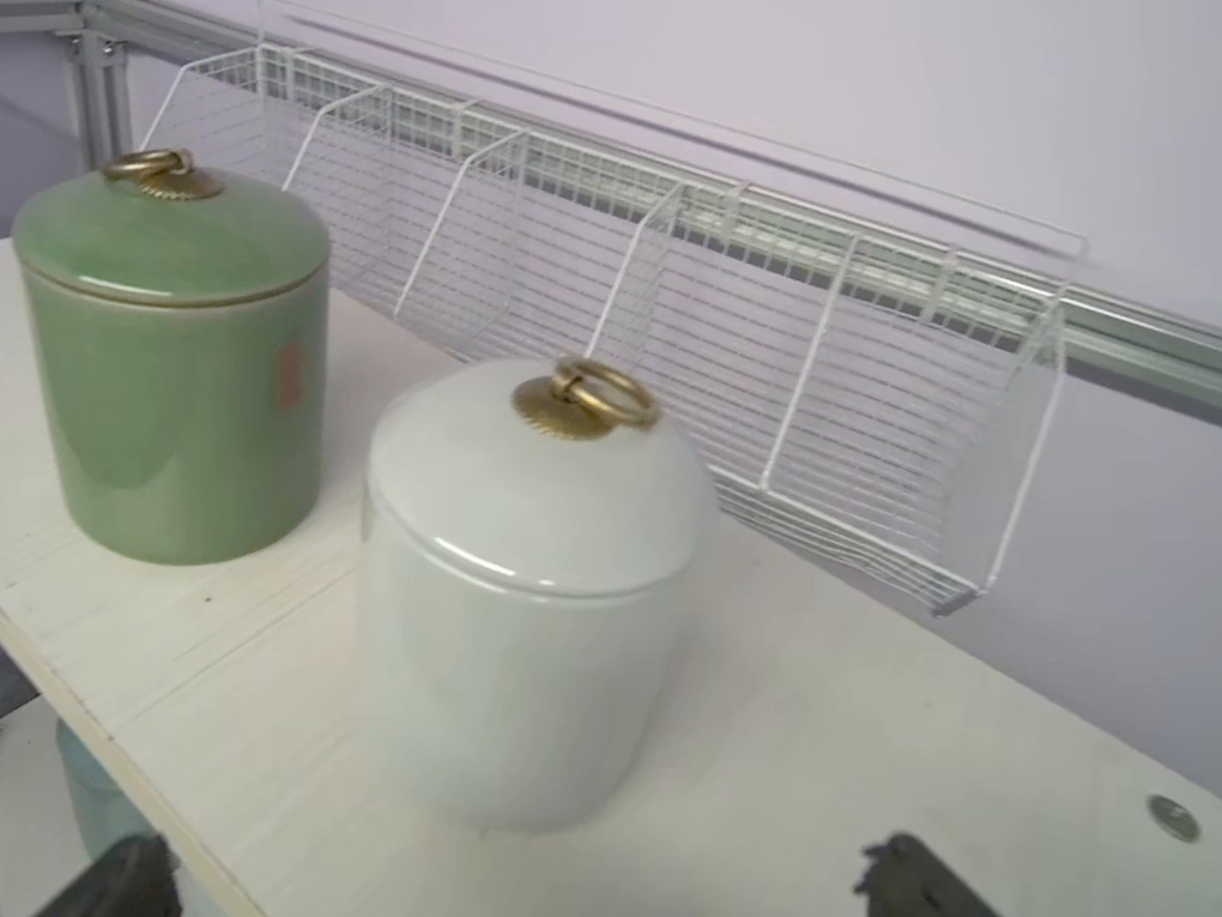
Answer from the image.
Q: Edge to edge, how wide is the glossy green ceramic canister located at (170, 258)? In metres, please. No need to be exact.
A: about 0.07 metres
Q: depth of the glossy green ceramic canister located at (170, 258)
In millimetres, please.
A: about 196 millimetres
